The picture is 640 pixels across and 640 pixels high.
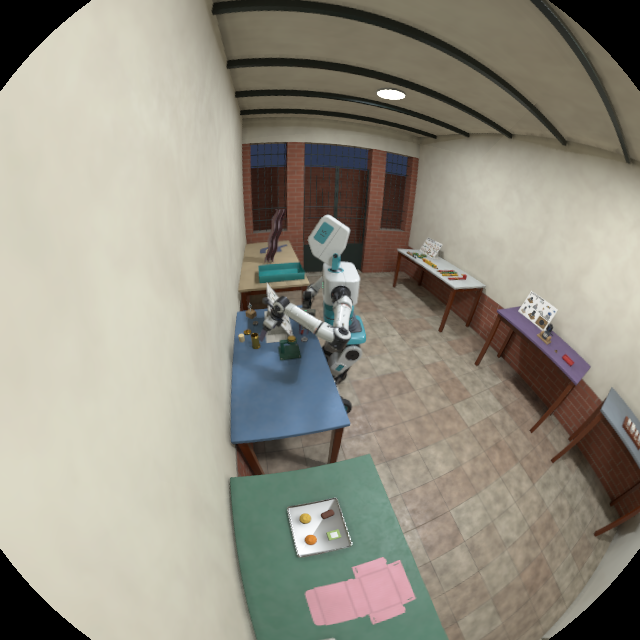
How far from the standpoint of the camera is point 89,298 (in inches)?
9.22

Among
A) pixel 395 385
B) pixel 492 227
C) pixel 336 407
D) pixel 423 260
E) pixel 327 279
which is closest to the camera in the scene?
pixel 336 407

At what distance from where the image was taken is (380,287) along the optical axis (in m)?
4.136

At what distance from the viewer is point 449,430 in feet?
5.784

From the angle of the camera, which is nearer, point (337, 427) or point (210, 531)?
point (210, 531)

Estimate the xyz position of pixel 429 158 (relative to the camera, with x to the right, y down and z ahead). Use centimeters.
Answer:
(197.0, -290.6, 325.4)

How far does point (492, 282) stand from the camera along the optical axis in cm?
263.2

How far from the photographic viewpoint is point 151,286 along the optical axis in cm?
46.0

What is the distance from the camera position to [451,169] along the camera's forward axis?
2.857 meters

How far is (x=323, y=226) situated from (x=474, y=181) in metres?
2.931

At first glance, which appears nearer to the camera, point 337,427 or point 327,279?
point 337,427

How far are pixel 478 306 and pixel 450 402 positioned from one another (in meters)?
1.716

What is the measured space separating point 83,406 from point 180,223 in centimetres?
66.2

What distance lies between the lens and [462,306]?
3286 mm

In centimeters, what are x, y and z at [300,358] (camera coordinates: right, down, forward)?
(-12.4, 24.6, 149.6)

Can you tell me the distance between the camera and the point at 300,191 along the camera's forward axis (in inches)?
138.62

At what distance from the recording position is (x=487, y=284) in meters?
2.728

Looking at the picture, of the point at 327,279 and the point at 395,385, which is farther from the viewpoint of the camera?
the point at 395,385

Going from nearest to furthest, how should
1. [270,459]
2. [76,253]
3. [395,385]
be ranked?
1. [76,253]
2. [270,459]
3. [395,385]

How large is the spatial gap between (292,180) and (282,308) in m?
3.247

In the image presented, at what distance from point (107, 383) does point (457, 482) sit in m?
2.139

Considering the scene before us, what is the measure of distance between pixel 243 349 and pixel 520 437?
2697mm

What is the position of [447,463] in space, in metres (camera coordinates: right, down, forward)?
(1.043, 1.174, 1.495)
